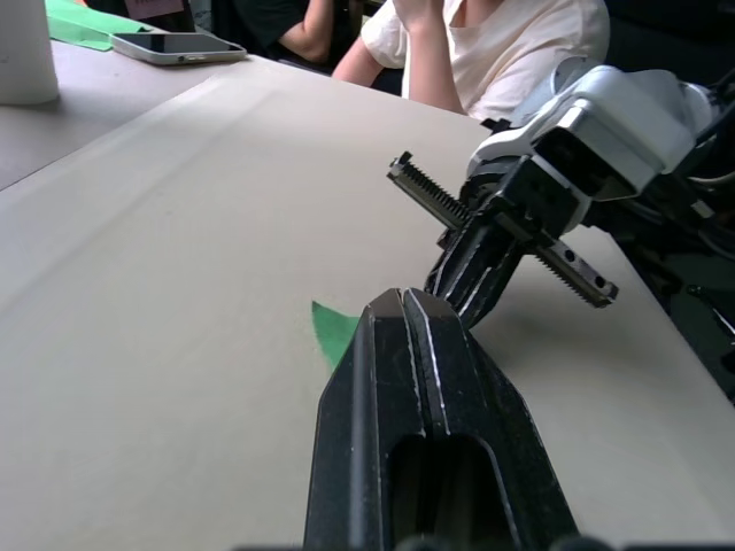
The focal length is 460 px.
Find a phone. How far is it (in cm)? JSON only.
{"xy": [159, 48], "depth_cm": 48.8}
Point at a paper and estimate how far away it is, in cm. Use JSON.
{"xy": [335, 327], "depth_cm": 21.0}
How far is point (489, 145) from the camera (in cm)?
22.7
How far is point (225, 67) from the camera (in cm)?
52.2
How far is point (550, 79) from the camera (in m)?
0.223
